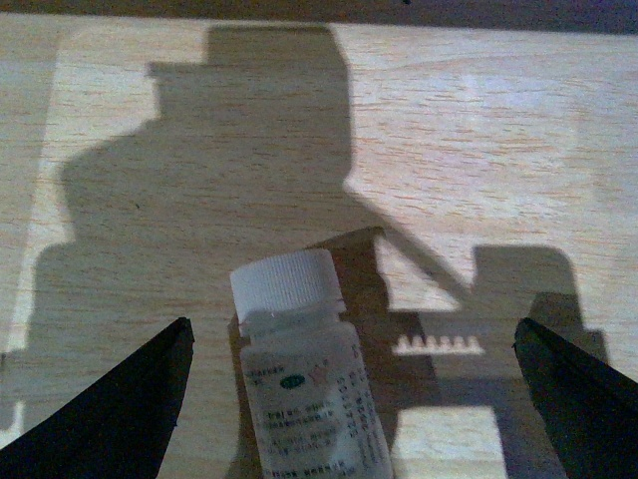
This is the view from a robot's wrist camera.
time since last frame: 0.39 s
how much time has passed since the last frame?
0.39 s

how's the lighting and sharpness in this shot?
dim, with strong shadows and a bit blurry

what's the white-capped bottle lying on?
a light wooden surface

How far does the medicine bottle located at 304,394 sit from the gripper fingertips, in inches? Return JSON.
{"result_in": 0.8}

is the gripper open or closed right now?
the gripper is open.

